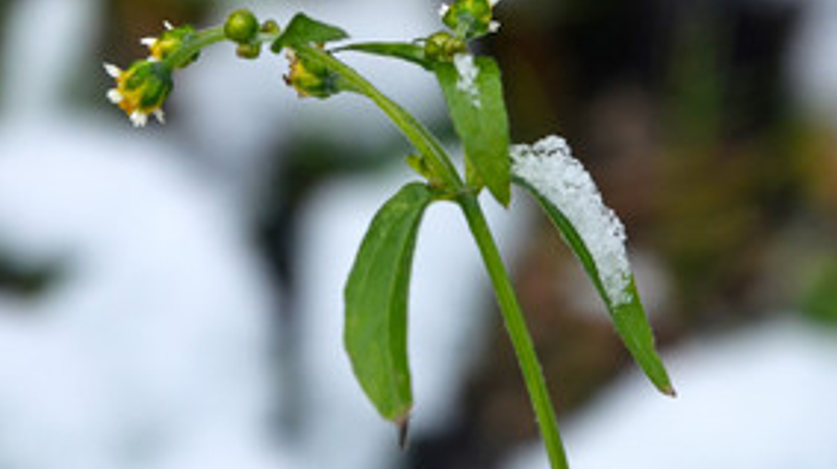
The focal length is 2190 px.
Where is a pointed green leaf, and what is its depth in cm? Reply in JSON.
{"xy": [587, 258], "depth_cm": 19.9}
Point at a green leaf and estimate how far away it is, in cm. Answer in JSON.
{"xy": [384, 302], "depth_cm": 19.6}
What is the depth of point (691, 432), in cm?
40.0
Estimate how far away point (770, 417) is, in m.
0.402
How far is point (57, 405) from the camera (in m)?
0.408
